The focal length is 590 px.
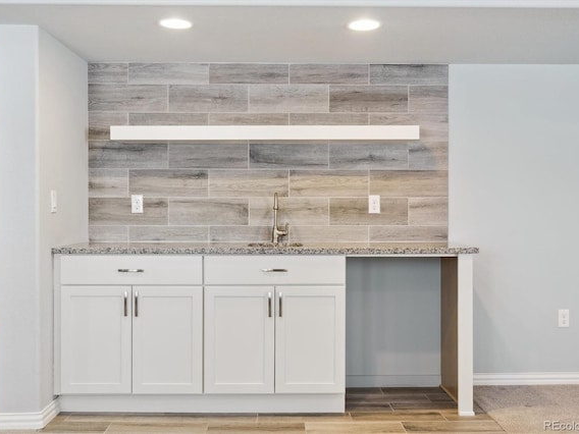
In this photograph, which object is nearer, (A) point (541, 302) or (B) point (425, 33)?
(B) point (425, 33)

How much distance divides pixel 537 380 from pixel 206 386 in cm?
212

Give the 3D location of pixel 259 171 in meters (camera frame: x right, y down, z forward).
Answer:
(-0.19, -0.29, 3.72)

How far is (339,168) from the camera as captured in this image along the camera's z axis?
12.2 ft

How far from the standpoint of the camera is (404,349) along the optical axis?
3727 mm

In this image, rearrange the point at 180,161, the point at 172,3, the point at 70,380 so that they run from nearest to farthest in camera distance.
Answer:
1. the point at 172,3
2. the point at 70,380
3. the point at 180,161

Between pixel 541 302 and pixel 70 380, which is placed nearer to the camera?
pixel 70 380

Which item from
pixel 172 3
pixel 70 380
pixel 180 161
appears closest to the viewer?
pixel 172 3

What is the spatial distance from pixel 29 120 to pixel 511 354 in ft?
10.3

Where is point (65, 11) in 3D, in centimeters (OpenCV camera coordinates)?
(-102, -94, 268)

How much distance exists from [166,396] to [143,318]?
453mm

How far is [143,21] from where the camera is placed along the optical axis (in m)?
2.83

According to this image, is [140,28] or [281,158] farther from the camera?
[281,158]

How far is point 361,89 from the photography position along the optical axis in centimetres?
371

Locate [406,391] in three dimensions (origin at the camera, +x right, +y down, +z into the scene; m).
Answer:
(0.72, 1.07, 3.62)

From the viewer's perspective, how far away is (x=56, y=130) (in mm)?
3178

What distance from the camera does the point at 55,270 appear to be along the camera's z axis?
3093 mm

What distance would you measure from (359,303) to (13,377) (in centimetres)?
200

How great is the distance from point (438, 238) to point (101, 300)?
2.06m

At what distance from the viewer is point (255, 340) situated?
10.2 ft

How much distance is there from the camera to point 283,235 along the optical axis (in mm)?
3672

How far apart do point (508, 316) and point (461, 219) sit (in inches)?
27.1

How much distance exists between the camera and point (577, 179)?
3781 millimetres
